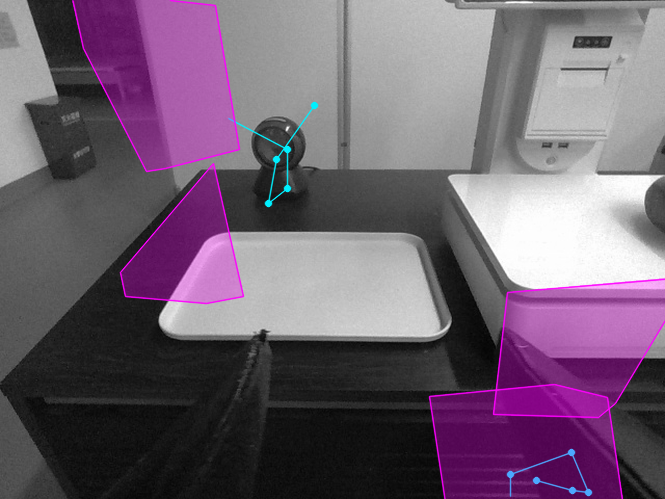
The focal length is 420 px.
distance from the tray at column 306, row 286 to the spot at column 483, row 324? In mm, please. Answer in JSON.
{"estimate_mm": 205}

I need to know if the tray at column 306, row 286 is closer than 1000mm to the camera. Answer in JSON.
{"estimate": true}

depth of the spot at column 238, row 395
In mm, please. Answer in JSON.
{"estimate_mm": 79}

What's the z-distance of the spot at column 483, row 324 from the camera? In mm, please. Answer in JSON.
{"estimate_mm": 436}

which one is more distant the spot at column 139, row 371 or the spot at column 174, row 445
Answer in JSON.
{"estimate": "spot at column 139, row 371"}

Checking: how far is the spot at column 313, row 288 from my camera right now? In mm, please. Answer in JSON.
{"estimate_mm": 496}

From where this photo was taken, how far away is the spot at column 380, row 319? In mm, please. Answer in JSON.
{"estimate_mm": 445}

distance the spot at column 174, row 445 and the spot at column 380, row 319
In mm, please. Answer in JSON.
{"estimate_mm": 385}

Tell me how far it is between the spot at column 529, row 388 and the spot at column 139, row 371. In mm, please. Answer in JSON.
{"estimate_mm": 388}

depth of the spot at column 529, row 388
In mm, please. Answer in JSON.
{"estimate_mm": 82}

